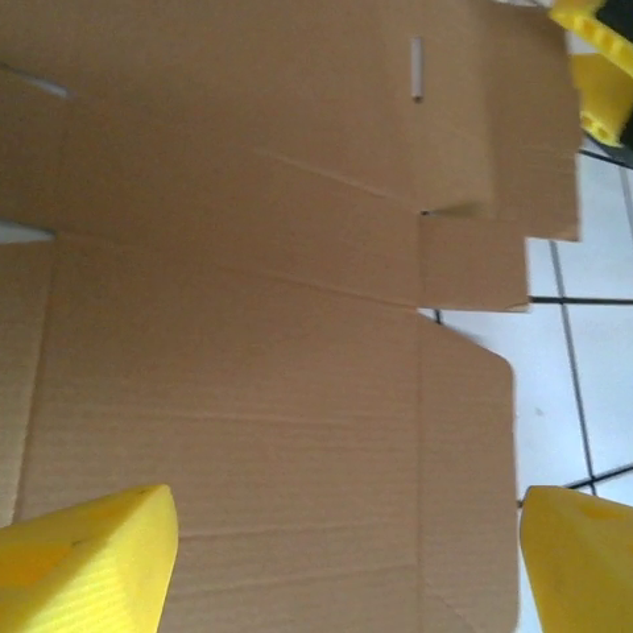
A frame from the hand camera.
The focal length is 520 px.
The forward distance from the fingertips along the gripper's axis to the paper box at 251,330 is 9.6 centimetres.
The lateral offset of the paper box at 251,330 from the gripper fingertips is 3.3 centimetres to the left.
